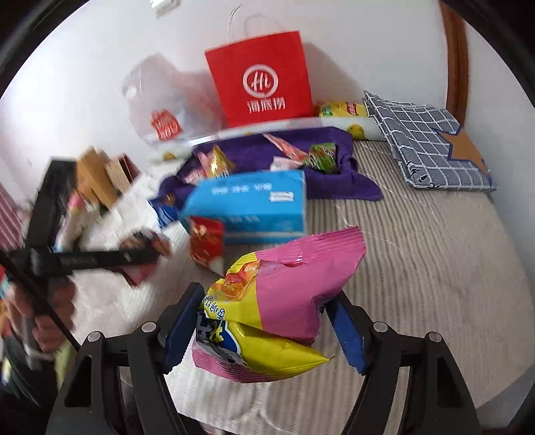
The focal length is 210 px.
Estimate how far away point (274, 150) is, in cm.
42.4
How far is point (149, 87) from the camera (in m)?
0.359
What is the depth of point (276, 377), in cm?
8.4
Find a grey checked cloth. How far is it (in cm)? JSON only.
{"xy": [409, 127], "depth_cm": 33.1}
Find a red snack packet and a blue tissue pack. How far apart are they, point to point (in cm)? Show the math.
Red snack packet: at (207, 231), depth ~ 22.3 cm
Blue tissue pack: at (260, 207), depth ~ 22.4 cm
Offset in the image plane ~ 6.5 cm
Depth offset = 22.4 - 22.3 = 0.1 cm
Total distance = sqrt(offset in the image plane**2 + depth offset**2) = sqrt(6.5**2 + 0.1**2) = 6.5 cm
